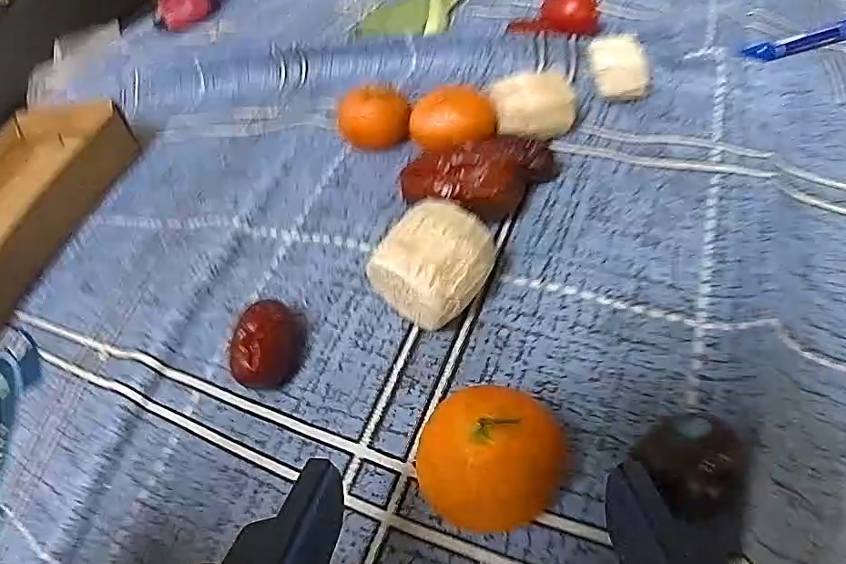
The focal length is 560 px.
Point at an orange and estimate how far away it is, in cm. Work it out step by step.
Pixel: (492, 450)
Opposite edges: (419, 441), (562, 477)
Size in the image = √((562 - 419)² + (477 - 441)²) = 147 px
Real size ≈ 3.5 cm
Depth = focal length × real size / size in the image = 560 × 3.5 / 147 = 13.3 cm
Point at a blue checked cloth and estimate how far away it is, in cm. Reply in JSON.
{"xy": [790, 249], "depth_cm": 16.7}
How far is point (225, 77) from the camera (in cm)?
31.7
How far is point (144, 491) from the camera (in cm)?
16.0
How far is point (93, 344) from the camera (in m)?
0.206
